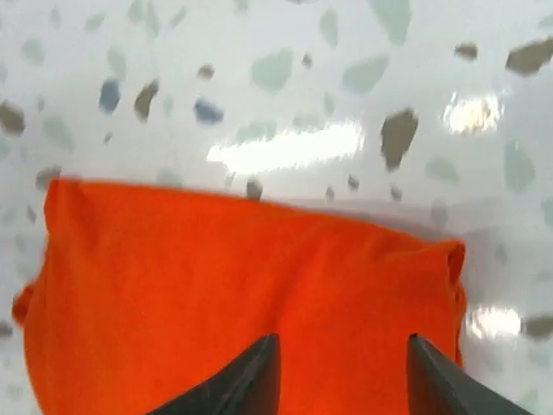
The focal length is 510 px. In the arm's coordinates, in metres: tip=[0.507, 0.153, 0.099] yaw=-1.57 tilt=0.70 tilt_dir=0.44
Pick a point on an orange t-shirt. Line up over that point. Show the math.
Orange t-shirt: pixel (158, 285)
Going straight down, the gripper lands at: (392, 294)
Error right in the picture: about -0.116 m
Error up in the picture: about -0.007 m
Picture right, in the arm's axes = (cos(yaw), sin(yaw)) = (cos(-1.57), sin(-1.57)) = (0.001, -1.000)
Picture up, in the arm's axes = (-sin(yaw), cos(yaw)) = (1.000, 0.001)
Move = error right * picture right + error up * picture up = -0.116 * (0.001, -1.000) + (-0.007) * (1.000, 0.001) = (-0.007, 0.116) m
Target = tip + move = (0.507, 0.153) + (-0.007, 0.116) = (0.500, 0.269) m
Distance to move = sqrt((-0.007)^2 + 0.116^2) = 0.116 m
Lined up already (within 0.02 m)? 0.116 >= 0.02, so no
